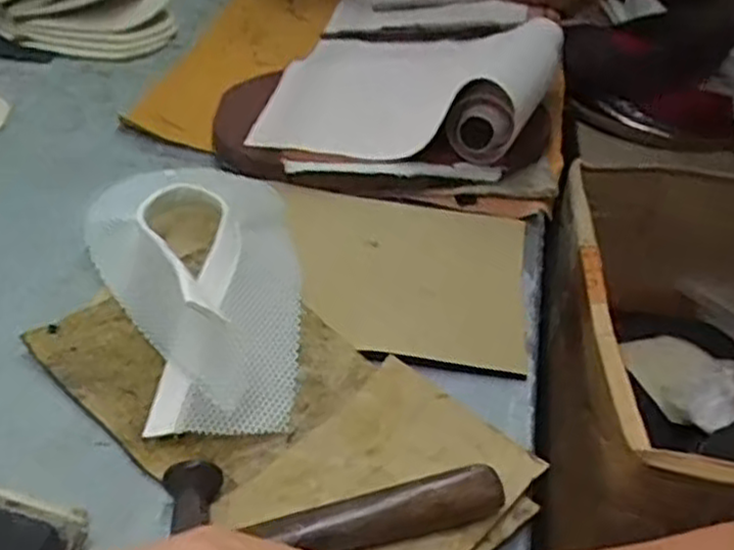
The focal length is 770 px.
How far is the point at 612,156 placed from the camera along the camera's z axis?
129.5 cm

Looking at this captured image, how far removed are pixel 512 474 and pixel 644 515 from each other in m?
0.091

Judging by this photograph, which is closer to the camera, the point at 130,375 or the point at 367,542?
the point at 367,542

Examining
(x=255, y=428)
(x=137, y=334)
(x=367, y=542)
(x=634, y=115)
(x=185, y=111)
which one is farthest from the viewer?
(x=634, y=115)

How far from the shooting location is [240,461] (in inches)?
17.36

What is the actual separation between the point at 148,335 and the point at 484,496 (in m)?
0.241

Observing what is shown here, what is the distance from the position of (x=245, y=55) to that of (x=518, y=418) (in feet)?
1.939

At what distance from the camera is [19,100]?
2.477 ft

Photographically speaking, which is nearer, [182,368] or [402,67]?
[182,368]

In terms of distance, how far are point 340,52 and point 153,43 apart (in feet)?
0.735

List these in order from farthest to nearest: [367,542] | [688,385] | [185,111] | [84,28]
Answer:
[84,28] > [185,111] > [688,385] > [367,542]

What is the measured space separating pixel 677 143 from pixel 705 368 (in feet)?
2.091

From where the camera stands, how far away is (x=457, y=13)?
1165 mm

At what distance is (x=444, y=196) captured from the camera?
0.663m

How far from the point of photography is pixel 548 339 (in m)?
0.667

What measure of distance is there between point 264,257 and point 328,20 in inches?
19.01

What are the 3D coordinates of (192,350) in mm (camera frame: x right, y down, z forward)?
(-109, 47, 482)

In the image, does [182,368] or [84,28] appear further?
[84,28]

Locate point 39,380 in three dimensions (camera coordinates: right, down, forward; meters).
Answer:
(-0.206, 0.067, 0.484)

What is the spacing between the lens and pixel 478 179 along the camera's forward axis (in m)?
0.668

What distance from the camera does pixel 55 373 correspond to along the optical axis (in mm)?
482

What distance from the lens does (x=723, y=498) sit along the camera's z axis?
43.0 centimetres

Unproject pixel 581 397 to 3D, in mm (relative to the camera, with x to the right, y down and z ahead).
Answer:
(150, 86, 540)
